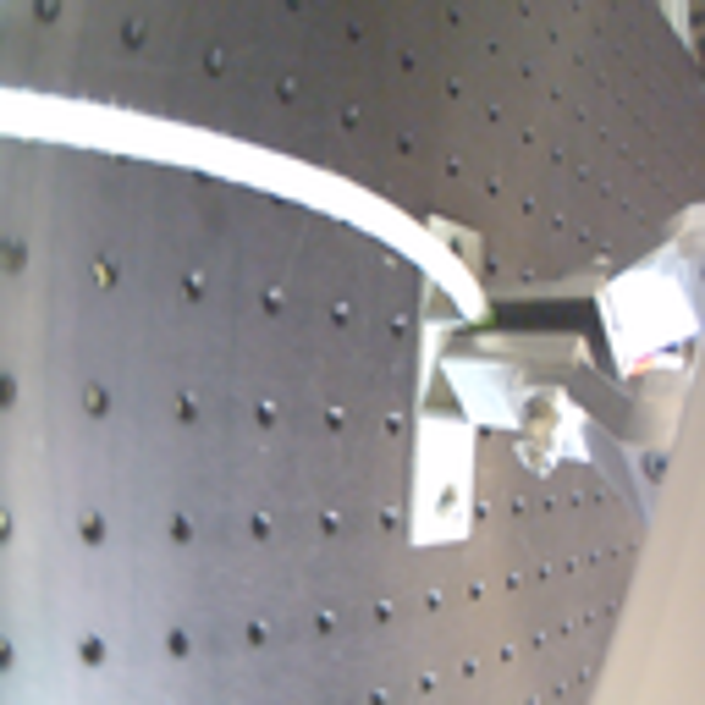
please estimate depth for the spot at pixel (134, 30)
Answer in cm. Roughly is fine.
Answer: 15 centimetres
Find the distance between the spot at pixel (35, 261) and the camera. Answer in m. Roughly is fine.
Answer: 0.13 metres
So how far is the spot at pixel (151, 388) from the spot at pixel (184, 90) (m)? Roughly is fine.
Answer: 0.06 metres
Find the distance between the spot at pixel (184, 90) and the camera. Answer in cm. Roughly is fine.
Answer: 15 centimetres
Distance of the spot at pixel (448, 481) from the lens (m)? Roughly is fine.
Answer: 0.21 metres
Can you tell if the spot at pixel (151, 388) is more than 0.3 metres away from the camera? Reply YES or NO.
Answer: NO
